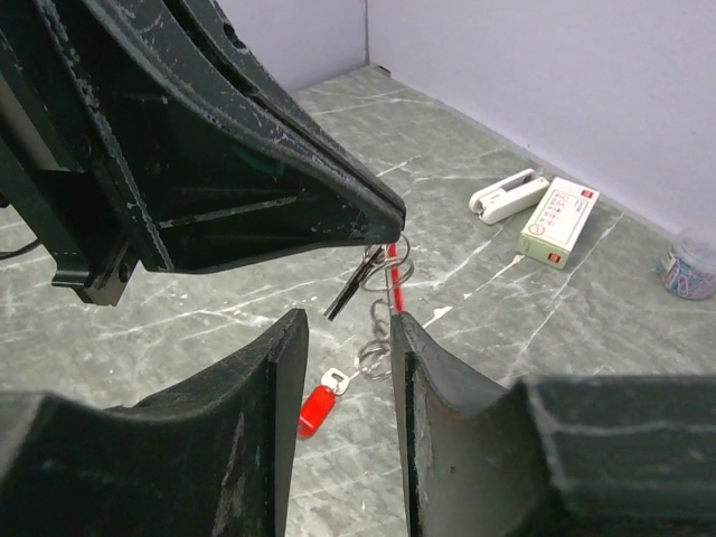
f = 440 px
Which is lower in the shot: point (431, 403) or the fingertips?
Point (431, 403) is lower in the shot.
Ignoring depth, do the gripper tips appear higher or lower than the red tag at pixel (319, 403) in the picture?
In the picture, the gripper tips appear higher than the red tag at pixel (319, 403).
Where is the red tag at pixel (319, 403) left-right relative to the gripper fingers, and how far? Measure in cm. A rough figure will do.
Around 4 centimeters to the left.
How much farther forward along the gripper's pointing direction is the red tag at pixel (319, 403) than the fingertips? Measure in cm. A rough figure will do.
That'd be 7 centimeters.
